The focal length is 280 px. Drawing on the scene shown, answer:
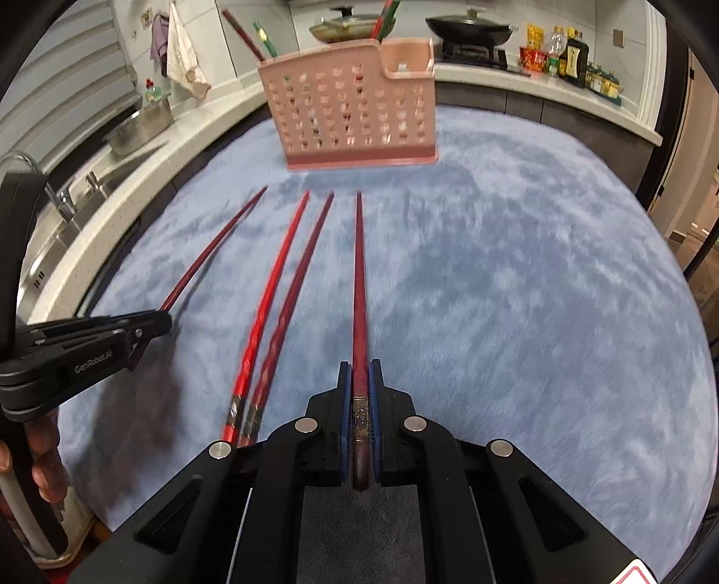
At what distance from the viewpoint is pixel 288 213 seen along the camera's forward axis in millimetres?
250

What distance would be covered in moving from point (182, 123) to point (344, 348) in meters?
0.839

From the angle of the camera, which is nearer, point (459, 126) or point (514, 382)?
point (514, 382)

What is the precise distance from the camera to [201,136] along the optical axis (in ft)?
1.382

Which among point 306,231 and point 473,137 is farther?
point 473,137

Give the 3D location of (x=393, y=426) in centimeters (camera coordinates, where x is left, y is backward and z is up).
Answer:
(-1.0, -7.9, -3.8)

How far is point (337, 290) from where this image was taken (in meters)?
0.188

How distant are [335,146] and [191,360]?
0.257 m

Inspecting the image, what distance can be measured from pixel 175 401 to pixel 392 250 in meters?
0.192

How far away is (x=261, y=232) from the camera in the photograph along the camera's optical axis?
238 millimetres

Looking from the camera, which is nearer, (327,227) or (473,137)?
(327,227)

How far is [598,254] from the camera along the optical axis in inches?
6.67

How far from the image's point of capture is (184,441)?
137mm

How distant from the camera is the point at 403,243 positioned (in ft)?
0.667

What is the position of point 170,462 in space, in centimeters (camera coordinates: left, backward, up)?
(12.5, -12.8, -10.5)

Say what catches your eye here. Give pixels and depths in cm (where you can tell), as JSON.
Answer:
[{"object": "brass band", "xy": [361, 416]}, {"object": "blue-grey plush mat", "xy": [517, 292], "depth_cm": 16.5}]

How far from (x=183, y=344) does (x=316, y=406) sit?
0.149 meters

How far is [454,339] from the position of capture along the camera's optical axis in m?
0.155
